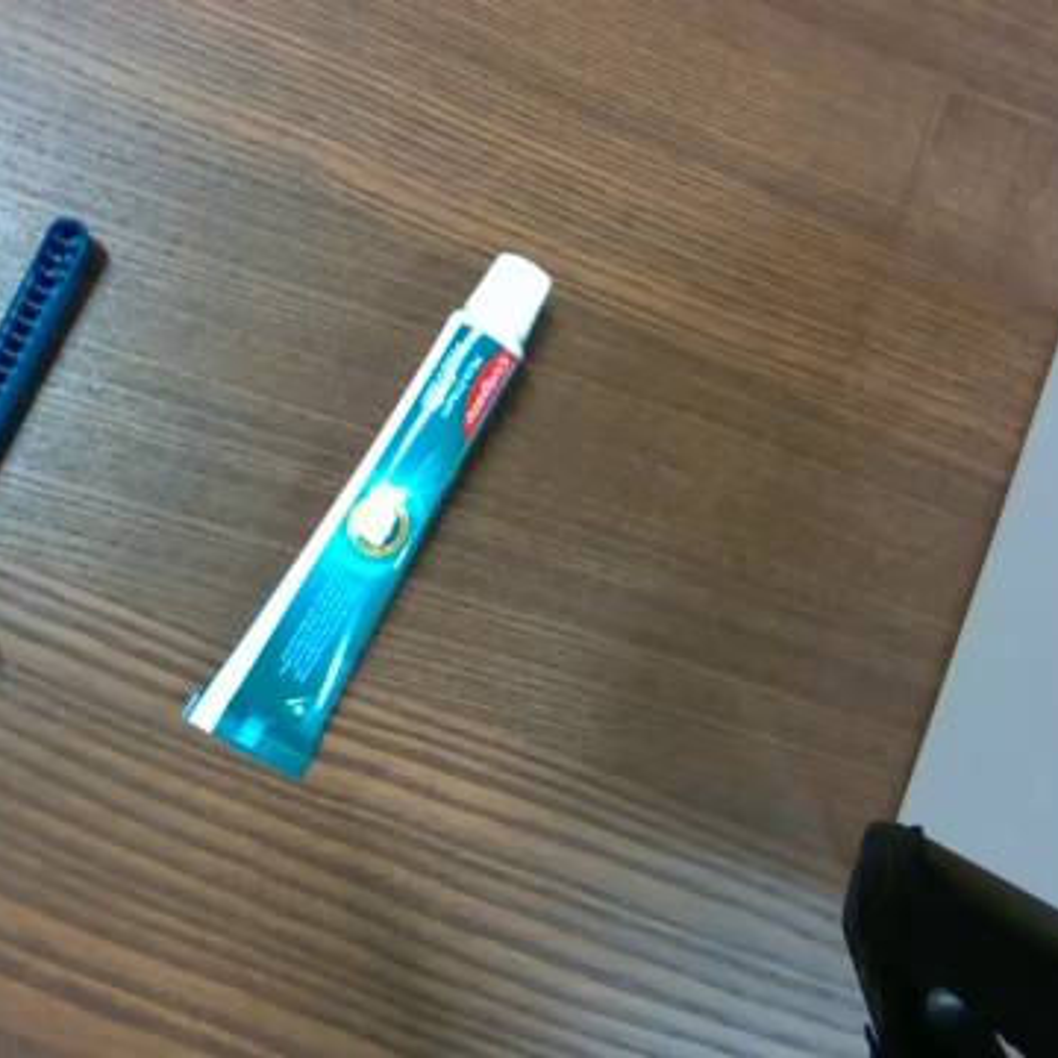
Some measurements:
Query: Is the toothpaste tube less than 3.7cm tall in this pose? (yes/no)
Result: Yes
